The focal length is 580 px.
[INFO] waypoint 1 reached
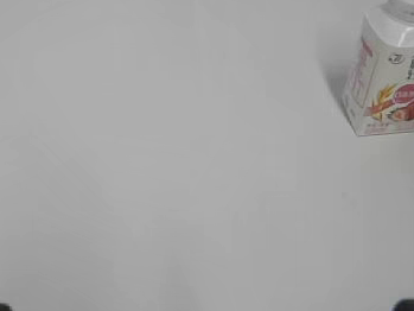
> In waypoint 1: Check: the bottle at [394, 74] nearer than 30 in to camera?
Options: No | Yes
Yes
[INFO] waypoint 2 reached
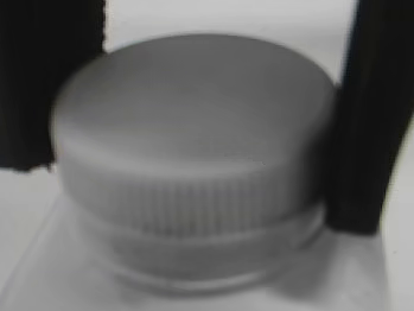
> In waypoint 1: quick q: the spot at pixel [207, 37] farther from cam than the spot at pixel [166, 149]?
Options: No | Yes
Yes
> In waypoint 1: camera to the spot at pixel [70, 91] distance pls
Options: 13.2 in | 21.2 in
21.2 in
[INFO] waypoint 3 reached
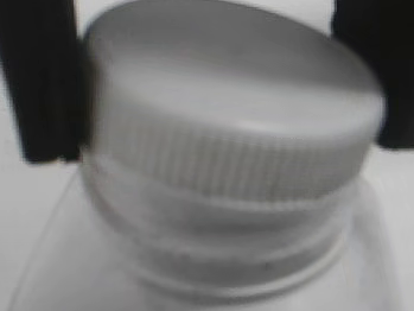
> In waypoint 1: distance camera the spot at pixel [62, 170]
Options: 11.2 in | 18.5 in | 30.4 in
18.5 in
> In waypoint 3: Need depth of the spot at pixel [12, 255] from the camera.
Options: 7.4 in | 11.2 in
7.4 in
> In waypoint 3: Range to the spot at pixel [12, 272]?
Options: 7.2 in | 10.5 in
7.2 in
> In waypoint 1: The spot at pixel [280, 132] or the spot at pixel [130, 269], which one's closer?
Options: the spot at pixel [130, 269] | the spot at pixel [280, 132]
the spot at pixel [130, 269]
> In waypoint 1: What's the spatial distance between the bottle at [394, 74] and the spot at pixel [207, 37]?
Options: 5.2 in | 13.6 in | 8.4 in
8.4 in
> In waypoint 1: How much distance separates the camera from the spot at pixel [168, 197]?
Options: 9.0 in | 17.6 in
17.6 in
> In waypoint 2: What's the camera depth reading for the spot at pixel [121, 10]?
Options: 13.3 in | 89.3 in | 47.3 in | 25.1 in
13.3 in
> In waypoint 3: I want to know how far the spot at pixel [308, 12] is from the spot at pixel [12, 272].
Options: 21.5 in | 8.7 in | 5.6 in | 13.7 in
8.7 in
